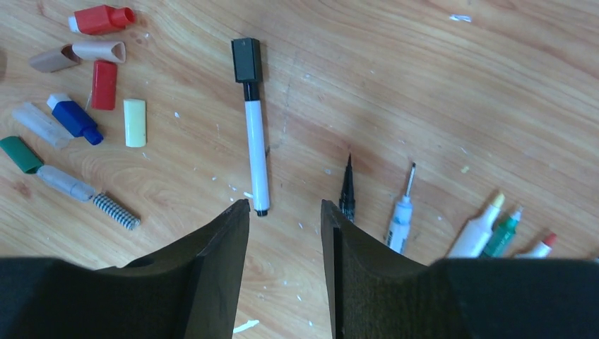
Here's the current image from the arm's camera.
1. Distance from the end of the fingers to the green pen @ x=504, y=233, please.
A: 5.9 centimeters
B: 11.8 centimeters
B
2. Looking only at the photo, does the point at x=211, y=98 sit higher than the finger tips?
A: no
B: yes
B
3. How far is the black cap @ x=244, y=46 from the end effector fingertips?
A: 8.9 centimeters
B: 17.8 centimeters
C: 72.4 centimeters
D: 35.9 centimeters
A
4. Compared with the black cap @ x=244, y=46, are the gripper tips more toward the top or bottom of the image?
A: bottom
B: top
A
